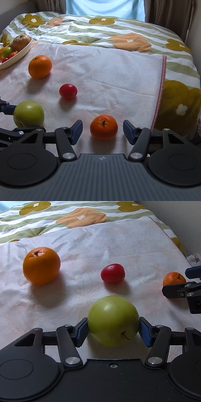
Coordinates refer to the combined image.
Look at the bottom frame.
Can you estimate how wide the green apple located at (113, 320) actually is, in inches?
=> About 2.0 in, judging by the image.
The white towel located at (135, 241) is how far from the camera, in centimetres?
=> 28.3 cm.
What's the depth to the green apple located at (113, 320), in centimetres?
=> Maybe 11.9 cm.
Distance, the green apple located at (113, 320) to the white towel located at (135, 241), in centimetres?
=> About 21.3 cm, straight-line.
